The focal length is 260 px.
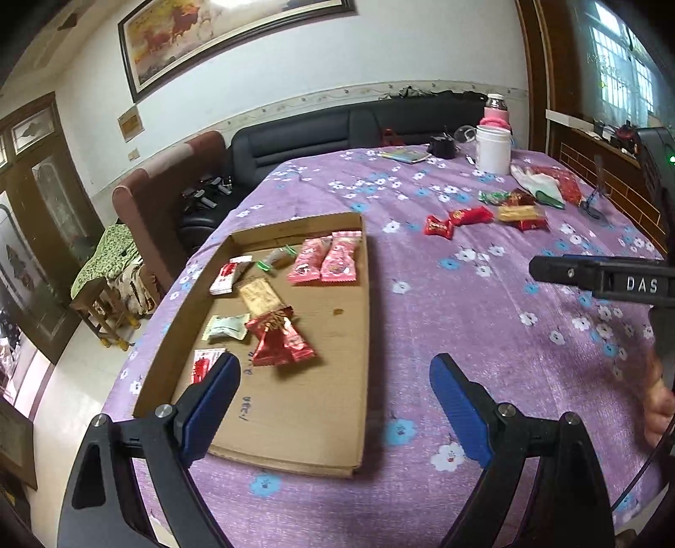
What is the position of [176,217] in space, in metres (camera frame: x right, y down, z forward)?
(-0.883, -0.367, 1.219)

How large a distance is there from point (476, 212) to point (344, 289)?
9.25 inches

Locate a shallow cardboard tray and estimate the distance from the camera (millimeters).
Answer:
(329, 413), 186 millimeters

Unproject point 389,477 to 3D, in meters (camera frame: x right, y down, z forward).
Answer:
(0.037, 0.135, 0.140)

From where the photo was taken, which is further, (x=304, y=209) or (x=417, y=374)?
(x=304, y=209)

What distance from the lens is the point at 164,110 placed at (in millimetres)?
1436

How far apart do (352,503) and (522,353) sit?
18.9 cm

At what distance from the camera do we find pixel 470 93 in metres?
1.190

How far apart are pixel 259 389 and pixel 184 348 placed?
11.3 centimetres

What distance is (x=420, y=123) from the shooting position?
1282 millimetres

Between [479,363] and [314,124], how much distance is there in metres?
1.596

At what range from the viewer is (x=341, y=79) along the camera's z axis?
4.341ft

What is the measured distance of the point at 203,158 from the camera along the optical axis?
1.398 metres

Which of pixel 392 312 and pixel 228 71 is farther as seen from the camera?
pixel 228 71

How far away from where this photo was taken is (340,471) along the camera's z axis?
122 mm

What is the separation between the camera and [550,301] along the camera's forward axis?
21.5 centimetres

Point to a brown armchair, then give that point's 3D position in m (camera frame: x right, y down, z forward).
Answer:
(169, 186), at (-0.906, -0.532, 1.132)

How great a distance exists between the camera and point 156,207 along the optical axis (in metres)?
1.071

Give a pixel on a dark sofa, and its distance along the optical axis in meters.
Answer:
(317, 135), 1.396 meters
